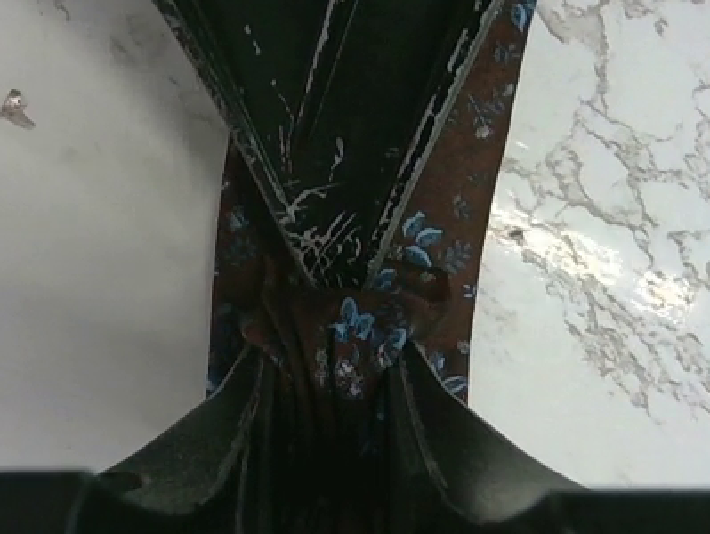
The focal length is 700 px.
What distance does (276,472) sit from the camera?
0.413 feet

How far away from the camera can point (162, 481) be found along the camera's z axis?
2.93 inches

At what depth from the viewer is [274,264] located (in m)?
0.153

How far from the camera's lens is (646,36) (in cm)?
17.6

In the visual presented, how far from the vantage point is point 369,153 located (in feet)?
0.415

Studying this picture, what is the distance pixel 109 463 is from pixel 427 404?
9.2 centimetres

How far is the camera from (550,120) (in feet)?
0.568

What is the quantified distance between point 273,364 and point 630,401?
0.328ft

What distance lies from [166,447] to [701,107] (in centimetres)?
15.8

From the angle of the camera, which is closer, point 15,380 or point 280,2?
point 280,2

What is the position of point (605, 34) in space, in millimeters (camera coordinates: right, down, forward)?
(63, -58, 174)

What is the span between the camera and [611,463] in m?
0.177

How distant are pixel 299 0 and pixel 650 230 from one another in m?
0.111

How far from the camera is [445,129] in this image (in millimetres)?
159

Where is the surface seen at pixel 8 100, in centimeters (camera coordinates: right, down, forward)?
(-7.9, -3.8, 15.7)

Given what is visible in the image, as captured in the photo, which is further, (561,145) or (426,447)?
(561,145)

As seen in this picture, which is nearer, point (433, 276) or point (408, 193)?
point (408, 193)
